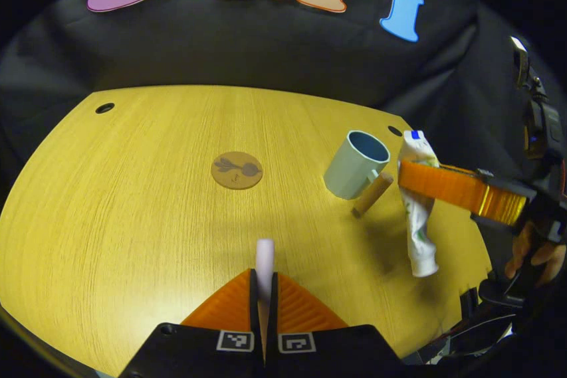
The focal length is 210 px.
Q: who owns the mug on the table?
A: Can't tell who owns the mug from a photo.
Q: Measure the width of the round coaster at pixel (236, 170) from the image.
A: 0.083 m
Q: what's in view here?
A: A wooden table with a mug and a round coaster, a crumpled white tube held by an orange gripper, another orange gripper holding a pale stick, a hand, and colorful shapes on a dark cloth.
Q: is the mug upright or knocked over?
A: Upright
